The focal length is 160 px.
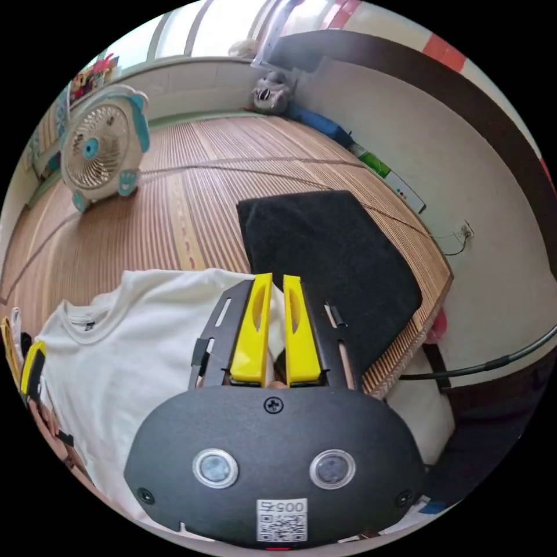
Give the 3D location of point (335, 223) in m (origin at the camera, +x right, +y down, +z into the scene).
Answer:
(0.116, -0.123, 0.319)

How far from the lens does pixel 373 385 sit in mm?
248

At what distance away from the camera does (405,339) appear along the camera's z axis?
1.022ft

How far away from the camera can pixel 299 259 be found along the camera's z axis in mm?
268

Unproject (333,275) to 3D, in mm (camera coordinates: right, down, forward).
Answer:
(94, -11, 275)

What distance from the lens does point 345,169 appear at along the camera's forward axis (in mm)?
590

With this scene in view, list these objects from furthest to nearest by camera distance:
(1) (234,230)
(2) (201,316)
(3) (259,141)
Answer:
(3) (259,141), (1) (234,230), (2) (201,316)

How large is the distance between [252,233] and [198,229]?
0.134m

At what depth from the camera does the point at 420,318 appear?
34.9cm

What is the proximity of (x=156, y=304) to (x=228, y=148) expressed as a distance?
0.592 metres

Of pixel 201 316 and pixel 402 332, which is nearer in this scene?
pixel 201 316

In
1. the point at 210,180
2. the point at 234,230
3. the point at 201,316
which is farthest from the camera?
the point at 210,180

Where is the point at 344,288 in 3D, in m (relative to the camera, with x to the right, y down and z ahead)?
(0.113, 0.011, 0.270)

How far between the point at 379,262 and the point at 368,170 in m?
0.726

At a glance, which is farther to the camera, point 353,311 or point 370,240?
point 370,240

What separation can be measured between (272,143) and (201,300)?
0.709m

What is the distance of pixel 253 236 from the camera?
0.823 feet

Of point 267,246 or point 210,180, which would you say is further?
point 210,180

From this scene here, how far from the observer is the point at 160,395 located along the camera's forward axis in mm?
170

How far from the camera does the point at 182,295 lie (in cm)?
24.3

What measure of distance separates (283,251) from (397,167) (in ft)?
3.555

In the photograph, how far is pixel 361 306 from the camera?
26.1 cm

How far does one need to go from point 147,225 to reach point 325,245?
382 mm
